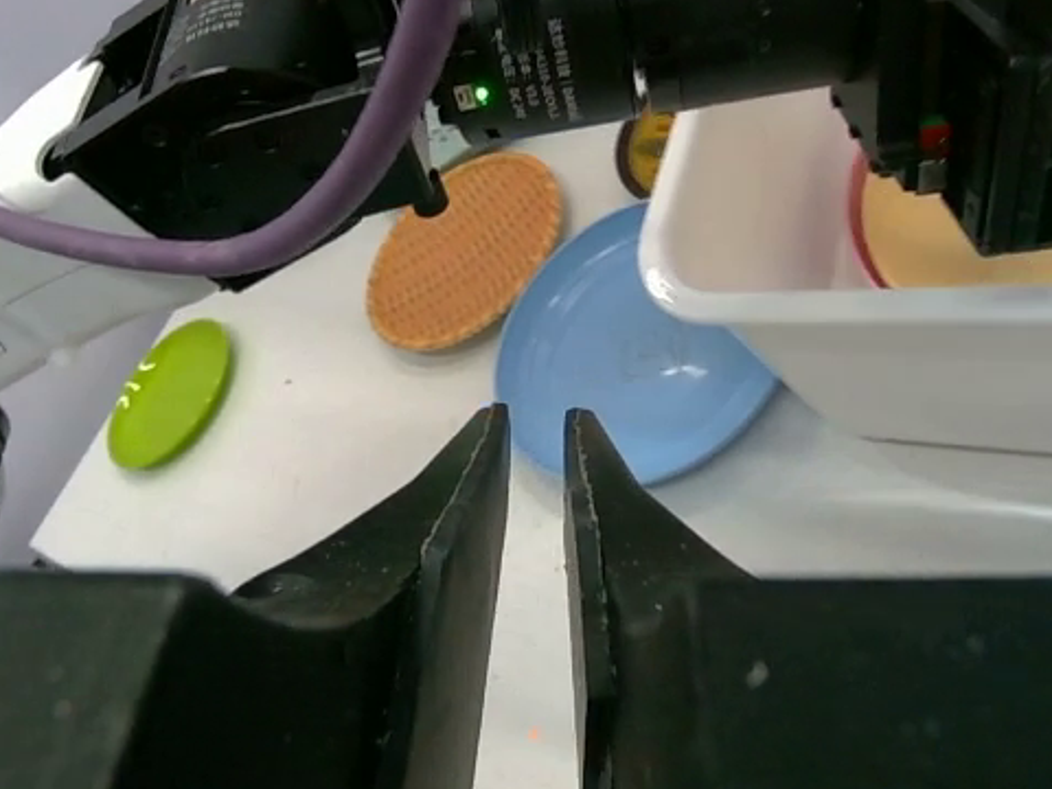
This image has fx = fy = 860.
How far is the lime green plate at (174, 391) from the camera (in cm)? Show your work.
Real span ≈ 15.0 cm
Edges: (123, 465), (222, 326)
Span in the image = √((222 − 123)² + (465 − 326)²) = 171 px
Depth = focal length × real span / span in the image = 860 × 15.0 / 171 = 75.4 cm
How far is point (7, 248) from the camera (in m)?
0.220
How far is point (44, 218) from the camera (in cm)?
21.0
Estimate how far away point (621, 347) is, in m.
0.538
